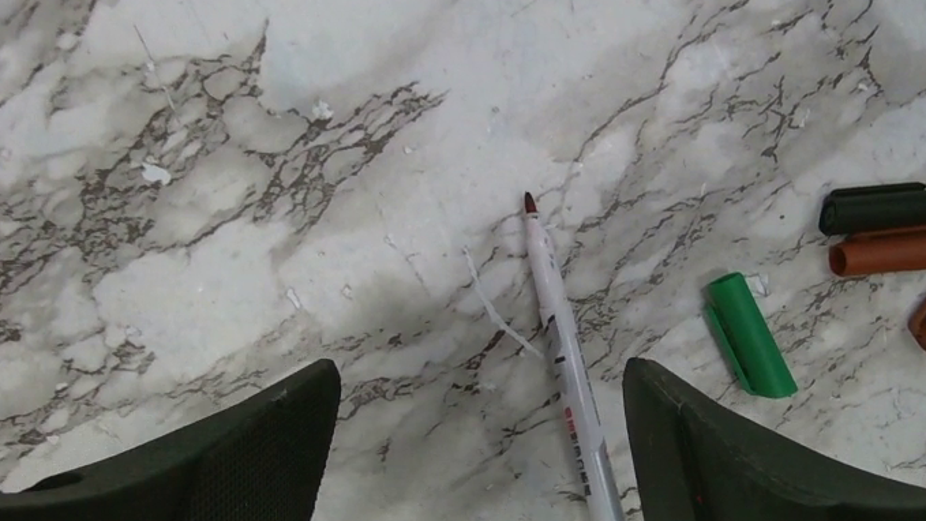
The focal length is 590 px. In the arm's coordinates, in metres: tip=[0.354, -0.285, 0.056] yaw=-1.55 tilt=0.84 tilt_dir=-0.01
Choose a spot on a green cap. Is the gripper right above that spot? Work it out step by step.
Green cap: pixel (743, 334)
Where the gripper would land: (481, 350)
Error right in the image ≈ 0.081 m
Error up in the image ≈ 0.005 m
Image right, in the arm's axes = (cos(yaw), sin(yaw)) = (cos(-1.55), sin(-1.55)) = (0.021, -1.000)
Image up, in the arm's axes = (-sin(yaw), cos(yaw)) = (1.000, 0.021)
Move = error right · image right + error up · image up = 0.081 · (0.021, -1.000) + 0.005 · (1.000, 0.021) = (0.007, -0.081) m
New position = tip + move = (0.354, -0.285) + (0.007, -0.081) = (0.361, -0.366) m
Distance to move = √(0.007² + (-0.081)²) = 0.081 m
Lined up (within 0.02 m)? 0.081 ≥ 0.02, so no
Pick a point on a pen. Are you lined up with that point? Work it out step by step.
Pen: pixel (595, 471)
Where the gripper would land: (481, 350)
Error right in the image ≈ 0.036 m
Error up in the image ≈ -0.038 m
Image right, in the arm's axes = (cos(yaw), sin(yaw)) = (cos(-1.55), sin(-1.55)) = (0.021, -1.000)
Image up, in the arm's axes = (-sin(yaw), cos(yaw)) = (1.000, 0.021)
Move = error right · image right + error up · image up = 0.036 · (0.021, -1.000) + (-0.038) · (1.000, 0.021) = (-0.037, -0.037) m
New position = tip + move = (0.354, -0.285) + (-0.037, -0.037) = (0.317, -0.322) m
Distance to move = √((-0.037)² + (-0.037)²) = 0.052 m
Lined up (within 0.02 m)? 0.052 ≥ 0.02, so no
